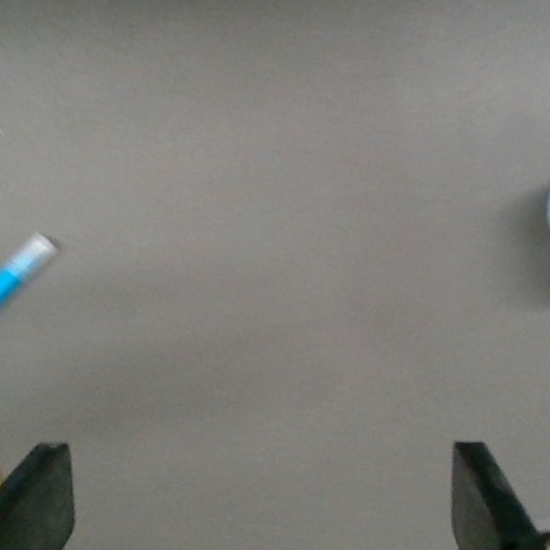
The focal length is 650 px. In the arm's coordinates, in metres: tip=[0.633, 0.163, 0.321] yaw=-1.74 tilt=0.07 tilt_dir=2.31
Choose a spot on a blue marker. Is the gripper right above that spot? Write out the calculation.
Blue marker: pixel (31, 258)
Spot straight below the gripper: (291, 241)
Offset right in the picture ≈ -0.200 m
Offset up in the picture ≈ -0.011 m
Picture right, in the arm's axes = (cos(yaw), sin(yaw)) = (cos(-1.74), sin(-1.74)) = (-0.168, -0.986)
Picture up, in the arm's axes = (-sin(yaw), cos(yaw)) = (0.986, -0.168)
Move = offset right × picture right + offset up × picture up = -0.200 × (-0.168, -0.986) + (-0.011) × (0.986, -0.168) = (0.023, 0.199) m
Goal = tip + move = (0.633, 0.163) + (0.023, 0.199) = (0.656, 0.362) m
Distance to move = √(0.023² + 0.199²) = 0.200 m
Lined up (within 0.02 m)? 0.200 ≥ 0.02, so no
